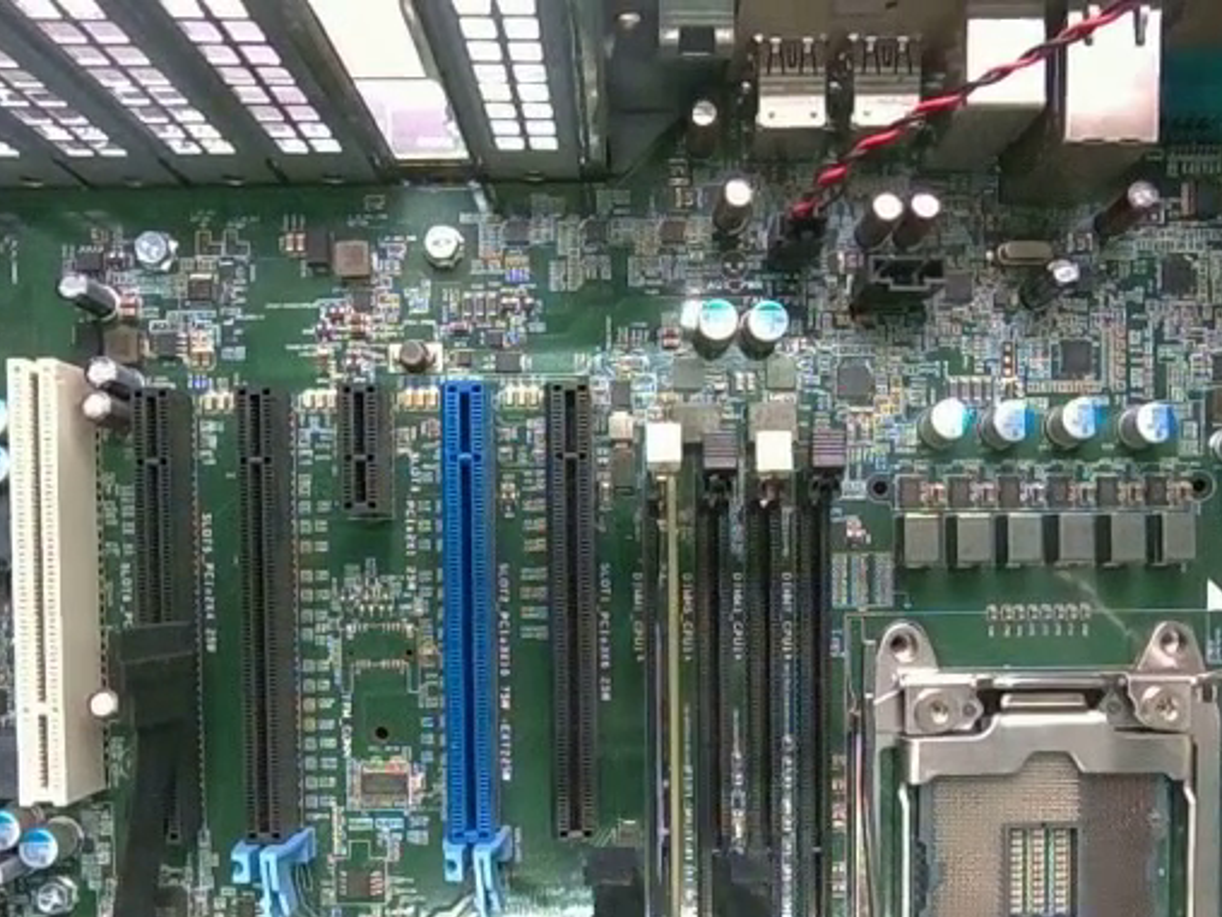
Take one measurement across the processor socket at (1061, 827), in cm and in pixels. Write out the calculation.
Actual size ≈ 7.0 cm
Edge pixels: (884, 827), (1218, 827)
Size in pixels = 1218 - 884 = 334 px
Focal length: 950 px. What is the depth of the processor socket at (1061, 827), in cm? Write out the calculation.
Distance = focal length × actual size / size in pixels = 950 × 7.0 / 334 = 19.9 cm
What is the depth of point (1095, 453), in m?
0.194
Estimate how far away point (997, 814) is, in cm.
19.3
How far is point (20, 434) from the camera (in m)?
0.179
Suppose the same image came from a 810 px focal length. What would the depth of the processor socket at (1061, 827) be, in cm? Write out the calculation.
Distance = focal length × actual size / size in pixels = 810 × 7.0 / 334 = 17.0 cm
